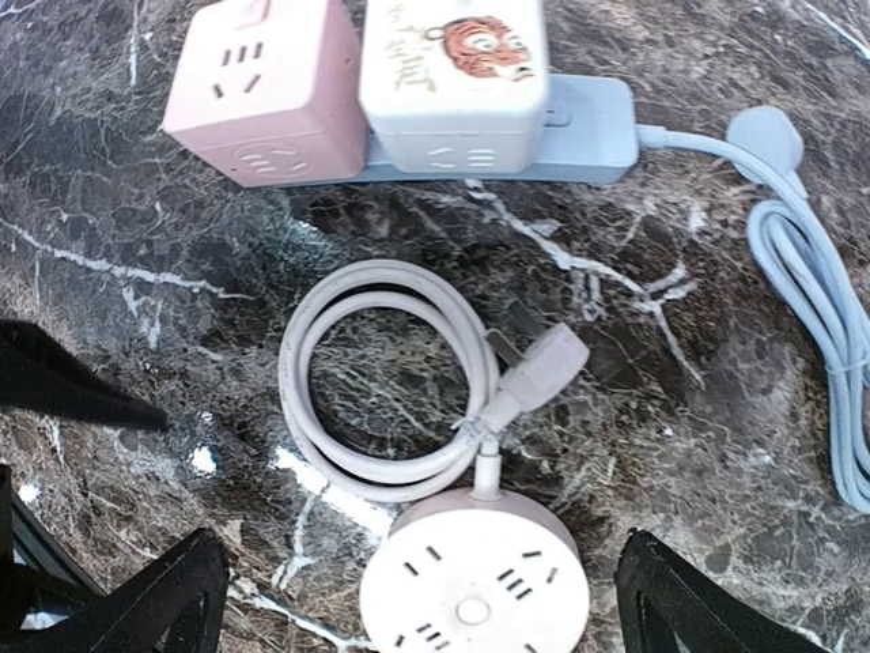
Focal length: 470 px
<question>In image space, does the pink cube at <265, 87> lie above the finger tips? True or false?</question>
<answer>True.</answer>
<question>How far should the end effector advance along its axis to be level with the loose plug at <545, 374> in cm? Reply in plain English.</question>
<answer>Approximately 8.0 cm.</answer>
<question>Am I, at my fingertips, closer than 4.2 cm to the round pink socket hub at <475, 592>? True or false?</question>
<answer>false</answer>
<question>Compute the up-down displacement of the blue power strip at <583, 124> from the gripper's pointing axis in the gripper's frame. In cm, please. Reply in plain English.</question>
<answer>8.9 cm up.</answer>
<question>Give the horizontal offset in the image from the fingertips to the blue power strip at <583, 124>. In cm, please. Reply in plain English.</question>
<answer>Probably 6.6 cm right.</answer>
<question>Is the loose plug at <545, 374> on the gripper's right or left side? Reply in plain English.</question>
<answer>From what I can see, right.</answer>
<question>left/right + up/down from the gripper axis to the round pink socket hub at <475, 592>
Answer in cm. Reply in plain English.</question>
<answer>To line the gripper up with the round pink socket hub at <475, 592> in its own frame, it should move 2.2 cm right and 8.7 cm down.</answer>
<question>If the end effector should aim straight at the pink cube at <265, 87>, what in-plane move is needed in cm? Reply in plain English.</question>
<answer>Move the gripper 5.1 cm left and 10.0 cm up.</answer>
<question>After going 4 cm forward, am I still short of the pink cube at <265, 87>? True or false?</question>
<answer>true</answer>
